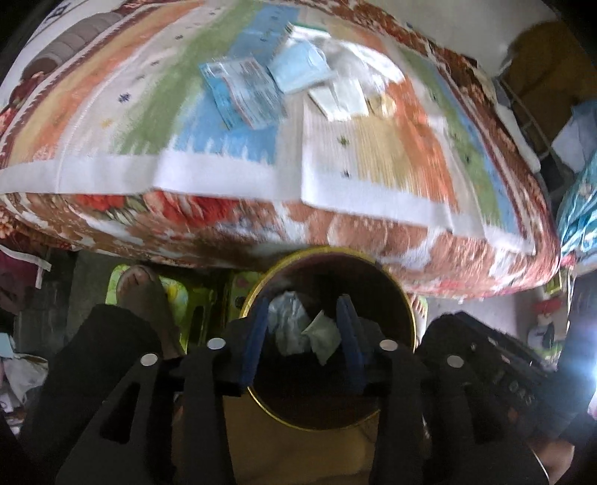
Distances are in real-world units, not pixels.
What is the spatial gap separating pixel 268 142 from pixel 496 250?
46.8 centimetres

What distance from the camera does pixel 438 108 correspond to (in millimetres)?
442

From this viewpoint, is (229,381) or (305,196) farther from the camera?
(305,196)

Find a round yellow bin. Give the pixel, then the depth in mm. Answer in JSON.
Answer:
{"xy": [405, 299], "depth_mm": 297}

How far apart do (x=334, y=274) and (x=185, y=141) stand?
0.297 meters

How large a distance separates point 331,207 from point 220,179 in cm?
12.2

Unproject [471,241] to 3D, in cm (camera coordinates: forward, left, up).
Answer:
(32.0, -29.5, 1.0)

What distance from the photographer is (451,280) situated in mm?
387

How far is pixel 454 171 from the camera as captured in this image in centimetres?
35.5

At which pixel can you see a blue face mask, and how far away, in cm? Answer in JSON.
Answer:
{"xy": [299, 69], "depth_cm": 26.7}

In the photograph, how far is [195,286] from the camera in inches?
20.77

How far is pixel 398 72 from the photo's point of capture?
0.888 ft

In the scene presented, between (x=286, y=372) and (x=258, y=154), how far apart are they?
1.218 ft

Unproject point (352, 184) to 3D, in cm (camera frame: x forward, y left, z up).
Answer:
(25.5, -5.8, 7.2)

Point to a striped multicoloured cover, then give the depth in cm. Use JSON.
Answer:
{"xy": [373, 157], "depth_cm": 27.8}

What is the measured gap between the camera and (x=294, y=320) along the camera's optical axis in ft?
1.467

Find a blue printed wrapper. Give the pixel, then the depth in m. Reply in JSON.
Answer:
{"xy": [243, 93], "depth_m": 0.261}

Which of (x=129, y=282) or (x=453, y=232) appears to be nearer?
(x=453, y=232)

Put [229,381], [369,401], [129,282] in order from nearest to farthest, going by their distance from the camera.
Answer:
[229,381] → [369,401] → [129,282]

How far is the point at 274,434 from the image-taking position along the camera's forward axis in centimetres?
25.0

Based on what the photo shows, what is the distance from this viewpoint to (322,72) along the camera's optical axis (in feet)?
0.883
